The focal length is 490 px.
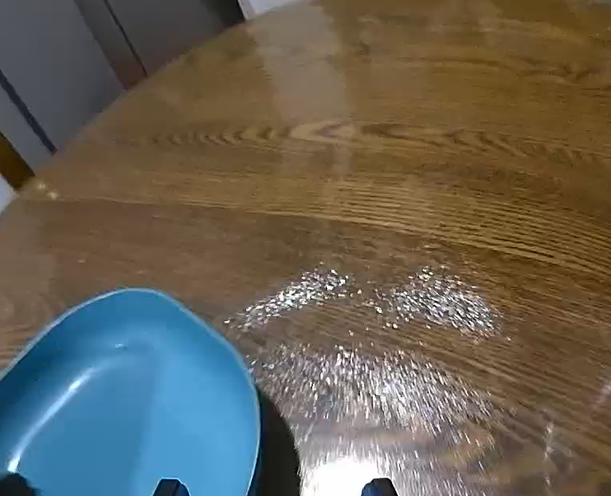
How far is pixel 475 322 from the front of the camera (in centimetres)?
16.9

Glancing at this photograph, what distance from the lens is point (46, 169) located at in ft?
1.116

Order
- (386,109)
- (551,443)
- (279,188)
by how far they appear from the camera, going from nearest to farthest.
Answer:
(551,443) < (279,188) < (386,109)

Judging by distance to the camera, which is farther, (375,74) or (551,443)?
(375,74)

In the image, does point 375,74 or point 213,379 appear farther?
point 375,74

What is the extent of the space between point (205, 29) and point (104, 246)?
110.0 centimetres

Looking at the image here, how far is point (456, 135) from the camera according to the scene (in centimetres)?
24.3

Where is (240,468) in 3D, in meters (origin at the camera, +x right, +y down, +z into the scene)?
(-0.019, 0.066, 0.136)

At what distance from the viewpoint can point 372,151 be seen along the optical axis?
24.7 cm

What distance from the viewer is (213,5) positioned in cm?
117.6

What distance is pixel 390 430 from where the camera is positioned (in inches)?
5.87

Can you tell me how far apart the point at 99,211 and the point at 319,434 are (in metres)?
0.196

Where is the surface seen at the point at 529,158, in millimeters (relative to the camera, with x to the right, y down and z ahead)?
(108, -49, 221)

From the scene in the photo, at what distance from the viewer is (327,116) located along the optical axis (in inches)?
10.99

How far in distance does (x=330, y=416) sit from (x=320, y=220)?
9.4 centimetres

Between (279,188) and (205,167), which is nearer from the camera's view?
(279,188)

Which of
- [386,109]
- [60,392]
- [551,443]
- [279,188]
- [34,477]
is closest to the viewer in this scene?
[551,443]

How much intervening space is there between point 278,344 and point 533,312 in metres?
0.097

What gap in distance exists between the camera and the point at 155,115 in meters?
0.340

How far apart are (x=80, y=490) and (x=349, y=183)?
0.178m

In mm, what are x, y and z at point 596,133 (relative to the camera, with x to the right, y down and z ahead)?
(153, -70, 226)

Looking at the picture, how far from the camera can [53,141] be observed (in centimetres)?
123.1

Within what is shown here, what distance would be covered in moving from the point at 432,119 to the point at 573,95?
3.59 inches
